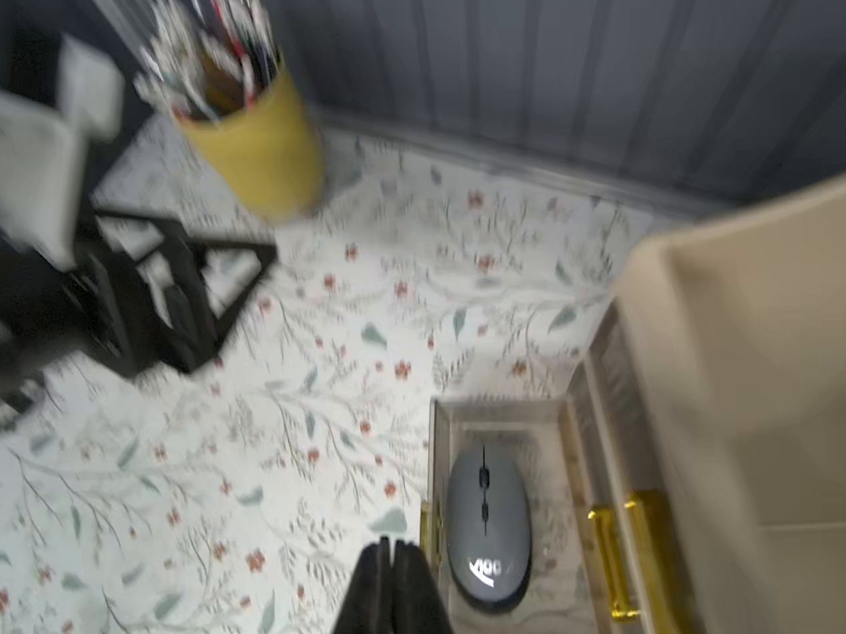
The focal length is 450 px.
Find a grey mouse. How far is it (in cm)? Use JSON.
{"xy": [489, 519], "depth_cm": 32.4}
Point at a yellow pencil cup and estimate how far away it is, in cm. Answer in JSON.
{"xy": [263, 150], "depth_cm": 41.1}
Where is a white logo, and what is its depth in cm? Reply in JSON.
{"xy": [485, 567], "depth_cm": 31.3}
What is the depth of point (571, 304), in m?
0.42
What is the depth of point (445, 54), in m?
0.46
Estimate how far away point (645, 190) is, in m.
0.45
